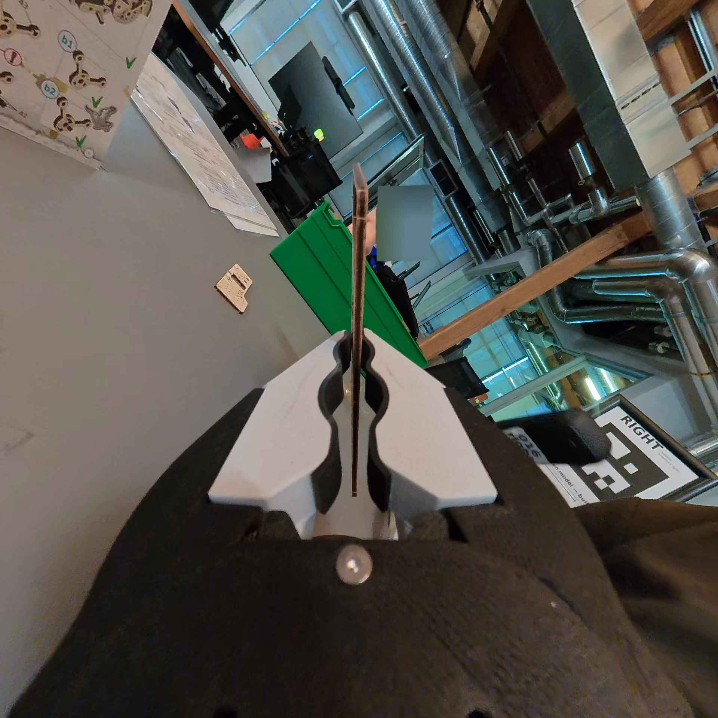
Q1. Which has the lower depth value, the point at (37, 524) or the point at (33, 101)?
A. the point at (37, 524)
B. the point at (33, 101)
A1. A

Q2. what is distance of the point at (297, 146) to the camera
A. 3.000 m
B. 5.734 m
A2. A

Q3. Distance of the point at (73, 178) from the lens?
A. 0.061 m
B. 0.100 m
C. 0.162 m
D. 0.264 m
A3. C

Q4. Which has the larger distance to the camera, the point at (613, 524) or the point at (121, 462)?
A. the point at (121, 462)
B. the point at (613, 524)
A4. B

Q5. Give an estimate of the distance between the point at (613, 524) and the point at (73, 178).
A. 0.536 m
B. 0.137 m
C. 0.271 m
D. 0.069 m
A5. A

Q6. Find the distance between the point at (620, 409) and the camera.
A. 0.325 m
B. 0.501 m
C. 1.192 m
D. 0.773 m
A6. D

